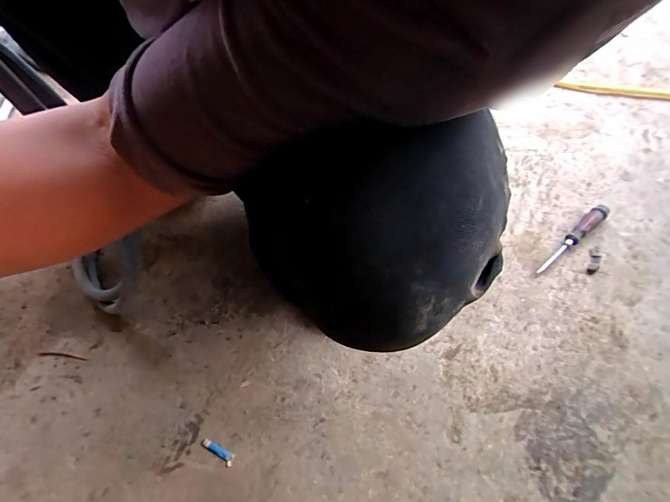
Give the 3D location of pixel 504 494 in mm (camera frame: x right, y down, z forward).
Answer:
(184, 265, 405)

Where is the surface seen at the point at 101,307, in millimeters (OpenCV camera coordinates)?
(-353, 86, 561)

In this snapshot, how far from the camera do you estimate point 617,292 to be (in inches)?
21.80

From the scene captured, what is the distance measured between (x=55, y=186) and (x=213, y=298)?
15.34 inches

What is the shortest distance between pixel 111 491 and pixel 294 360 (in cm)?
25.6

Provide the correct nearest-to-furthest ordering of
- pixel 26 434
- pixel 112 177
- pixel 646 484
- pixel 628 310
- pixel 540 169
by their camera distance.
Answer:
1. pixel 112 177
2. pixel 646 484
3. pixel 26 434
4. pixel 628 310
5. pixel 540 169

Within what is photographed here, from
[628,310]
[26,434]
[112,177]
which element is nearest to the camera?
[112,177]

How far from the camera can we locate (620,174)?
67.4 centimetres

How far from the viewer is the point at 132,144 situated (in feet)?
0.666

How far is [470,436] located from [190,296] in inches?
17.32

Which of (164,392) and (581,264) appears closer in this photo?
(164,392)

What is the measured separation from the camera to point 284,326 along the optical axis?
0.548 metres

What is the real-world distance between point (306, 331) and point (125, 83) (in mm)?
408

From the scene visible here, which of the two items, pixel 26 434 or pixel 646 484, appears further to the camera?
pixel 26 434

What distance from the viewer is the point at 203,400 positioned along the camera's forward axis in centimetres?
49.1

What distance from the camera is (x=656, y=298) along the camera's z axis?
549mm

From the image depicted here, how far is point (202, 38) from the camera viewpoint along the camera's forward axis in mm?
171

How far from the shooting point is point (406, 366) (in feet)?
1.651

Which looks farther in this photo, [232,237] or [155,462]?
[232,237]

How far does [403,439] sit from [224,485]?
217 mm

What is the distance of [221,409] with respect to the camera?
48.4 centimetres

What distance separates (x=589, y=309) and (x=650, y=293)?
133mm

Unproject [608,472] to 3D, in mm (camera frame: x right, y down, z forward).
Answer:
(300, 244, 409)
